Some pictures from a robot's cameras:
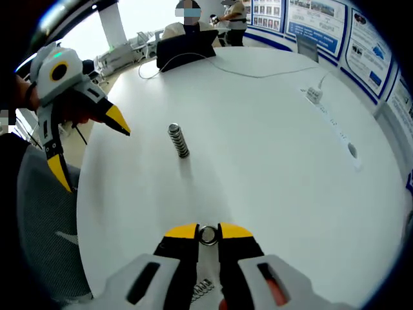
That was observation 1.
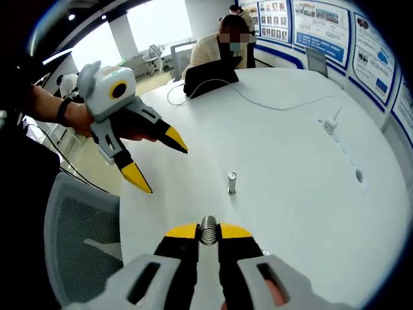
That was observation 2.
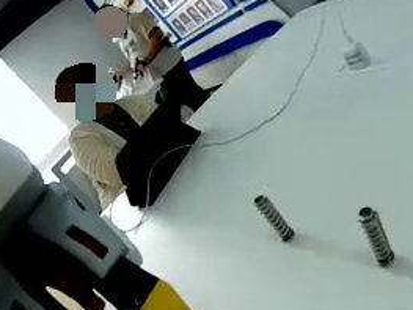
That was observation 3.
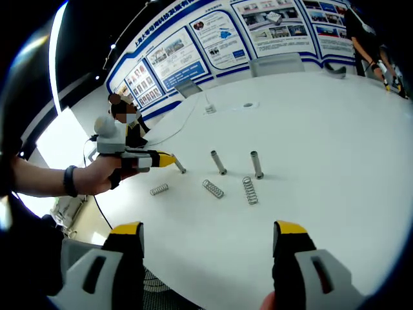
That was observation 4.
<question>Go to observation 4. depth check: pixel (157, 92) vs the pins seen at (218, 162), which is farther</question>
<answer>pixel (157, 92)</answer>
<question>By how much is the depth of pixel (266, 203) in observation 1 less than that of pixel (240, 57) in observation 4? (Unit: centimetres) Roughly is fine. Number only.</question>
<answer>144</answer>
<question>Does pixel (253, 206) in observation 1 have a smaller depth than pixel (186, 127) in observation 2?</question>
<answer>Yep</answer>
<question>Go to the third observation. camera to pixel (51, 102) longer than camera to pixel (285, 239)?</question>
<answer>Yep</answer>
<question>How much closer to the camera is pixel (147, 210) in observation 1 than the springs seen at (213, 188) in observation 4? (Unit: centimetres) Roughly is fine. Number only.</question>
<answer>10</answer>
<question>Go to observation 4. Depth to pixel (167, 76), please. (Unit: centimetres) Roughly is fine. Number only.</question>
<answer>231</answer>
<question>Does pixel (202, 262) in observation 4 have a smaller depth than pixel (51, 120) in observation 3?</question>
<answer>Yep</answer>
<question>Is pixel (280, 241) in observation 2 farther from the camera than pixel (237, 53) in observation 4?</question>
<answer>Nope</answer>
